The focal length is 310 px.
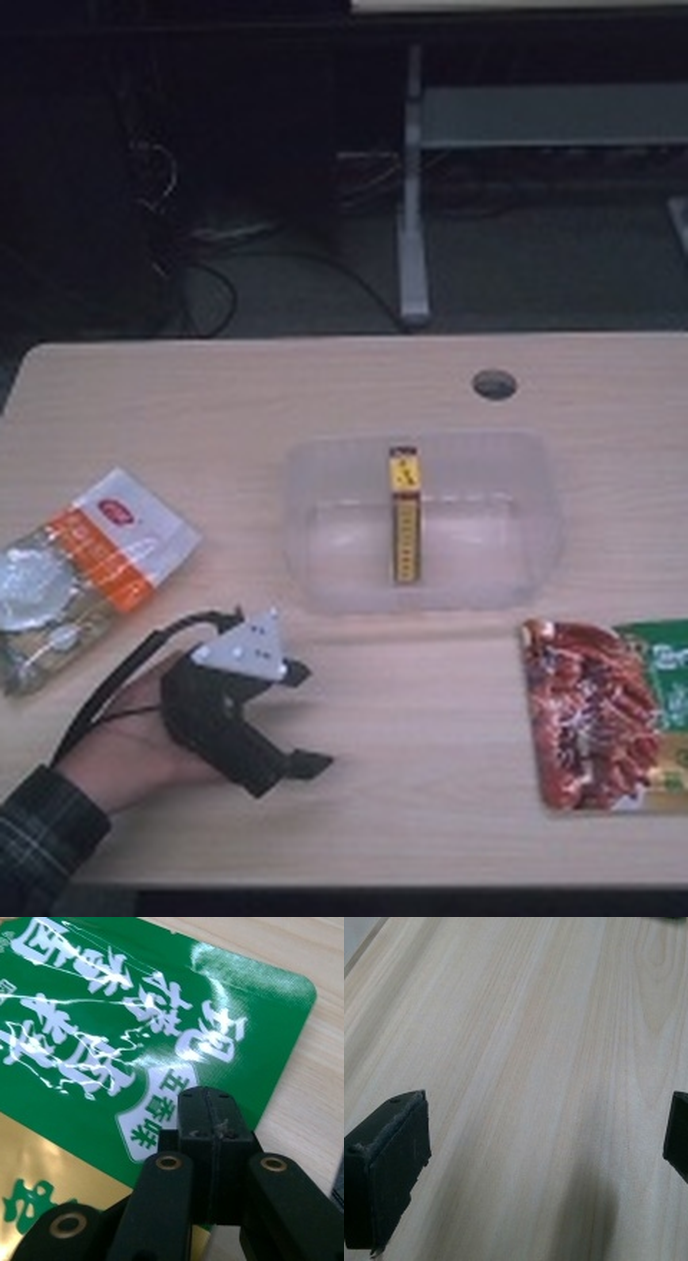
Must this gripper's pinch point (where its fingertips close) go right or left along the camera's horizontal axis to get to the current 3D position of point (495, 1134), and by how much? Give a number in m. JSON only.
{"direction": "left", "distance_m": 0.020}

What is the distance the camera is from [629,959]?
184 mm

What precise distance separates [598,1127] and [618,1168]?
1.9 centimetres

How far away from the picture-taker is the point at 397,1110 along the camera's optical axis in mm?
76

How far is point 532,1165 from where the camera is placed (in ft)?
0.405

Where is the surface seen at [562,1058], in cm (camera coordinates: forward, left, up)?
(14.8, -2.2, 1.5)

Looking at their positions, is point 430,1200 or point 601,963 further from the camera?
point 601,963

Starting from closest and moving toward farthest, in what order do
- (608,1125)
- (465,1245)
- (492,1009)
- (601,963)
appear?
(465,1245), (608,1125), (492,1009), (601,963)

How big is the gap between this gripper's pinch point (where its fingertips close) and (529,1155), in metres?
0.023

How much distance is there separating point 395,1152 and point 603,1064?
10.8 centimetres

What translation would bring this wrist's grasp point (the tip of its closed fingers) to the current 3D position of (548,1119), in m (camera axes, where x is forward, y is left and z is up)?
(0.019, -0.003, -0.006)

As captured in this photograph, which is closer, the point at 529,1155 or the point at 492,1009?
the point at 529,1155

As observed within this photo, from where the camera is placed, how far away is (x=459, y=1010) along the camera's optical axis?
15.4 centimetres

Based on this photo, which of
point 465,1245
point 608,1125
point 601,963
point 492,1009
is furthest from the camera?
point 601,963

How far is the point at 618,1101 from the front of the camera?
14.0 cm

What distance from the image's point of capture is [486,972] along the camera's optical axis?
0.168 metres

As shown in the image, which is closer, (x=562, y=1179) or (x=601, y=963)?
(x=562, y=1179)

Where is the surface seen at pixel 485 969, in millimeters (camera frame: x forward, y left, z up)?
(169, 17, 65)

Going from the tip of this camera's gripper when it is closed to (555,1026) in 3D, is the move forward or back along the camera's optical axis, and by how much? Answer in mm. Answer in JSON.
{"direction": "forward", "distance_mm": 42}

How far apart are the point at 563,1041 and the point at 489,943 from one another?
7.6 centimetres

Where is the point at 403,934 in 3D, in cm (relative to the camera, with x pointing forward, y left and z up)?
(17.4, 6.3, 8.6)

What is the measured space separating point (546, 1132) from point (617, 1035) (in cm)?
6.5

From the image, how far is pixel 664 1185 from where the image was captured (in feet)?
0.410

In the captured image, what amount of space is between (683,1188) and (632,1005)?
0.096 metres

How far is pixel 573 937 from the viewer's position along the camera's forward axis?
18.8 cm

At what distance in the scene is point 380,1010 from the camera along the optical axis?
149 millimetres

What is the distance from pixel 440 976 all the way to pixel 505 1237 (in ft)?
0.421
